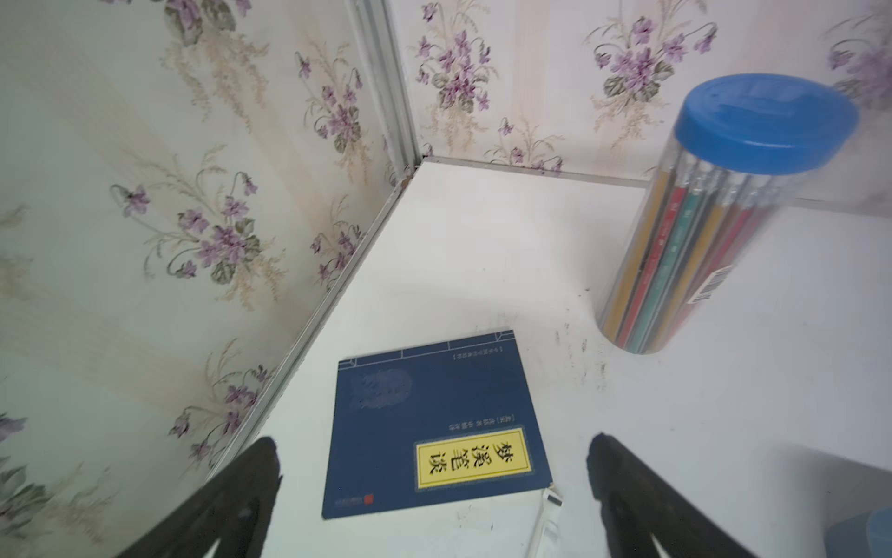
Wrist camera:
Query: What's the along-axis gap between the gripper tips and the navy notebook at (430,419) in inches?
Result: Approx. 5.2 inches
Query: Lateral shift needed to align the end effector with the navy notebook at (430,419) in inches?
Result: 0.4 inches left
